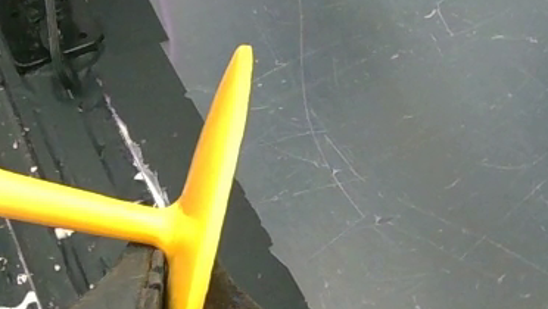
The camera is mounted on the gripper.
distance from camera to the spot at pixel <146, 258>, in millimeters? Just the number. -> 118
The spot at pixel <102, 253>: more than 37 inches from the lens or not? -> No.
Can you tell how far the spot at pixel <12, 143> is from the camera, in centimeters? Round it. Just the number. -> 42
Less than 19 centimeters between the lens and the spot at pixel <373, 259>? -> No.
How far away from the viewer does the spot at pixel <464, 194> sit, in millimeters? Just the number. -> 455
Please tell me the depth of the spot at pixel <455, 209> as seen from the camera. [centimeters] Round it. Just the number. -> 45
